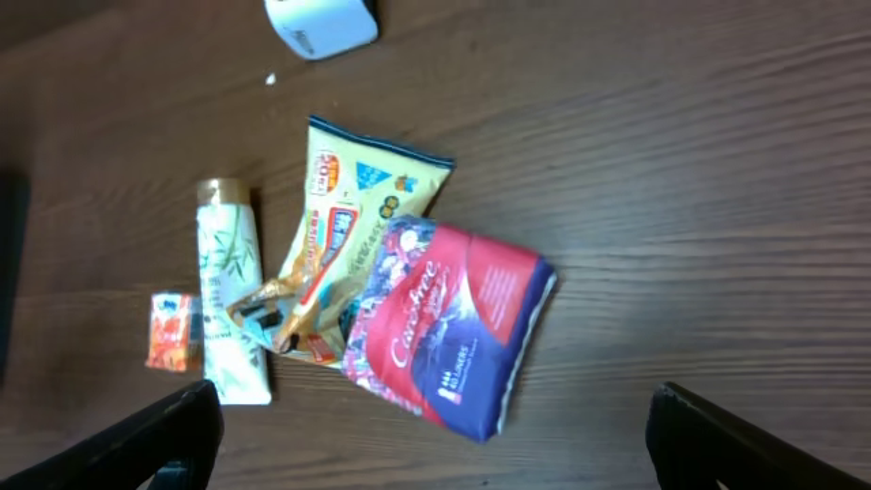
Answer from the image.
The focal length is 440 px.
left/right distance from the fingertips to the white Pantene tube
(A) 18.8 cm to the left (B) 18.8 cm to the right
A
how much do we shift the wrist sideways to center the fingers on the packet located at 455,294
1.5 cm to the right
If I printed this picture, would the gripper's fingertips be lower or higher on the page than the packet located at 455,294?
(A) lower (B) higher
A
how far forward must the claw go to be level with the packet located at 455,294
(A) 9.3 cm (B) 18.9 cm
B
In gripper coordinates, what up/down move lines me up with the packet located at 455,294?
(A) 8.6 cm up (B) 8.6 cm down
B
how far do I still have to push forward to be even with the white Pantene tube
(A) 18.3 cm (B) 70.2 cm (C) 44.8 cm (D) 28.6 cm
D
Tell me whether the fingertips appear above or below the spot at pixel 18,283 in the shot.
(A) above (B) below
B
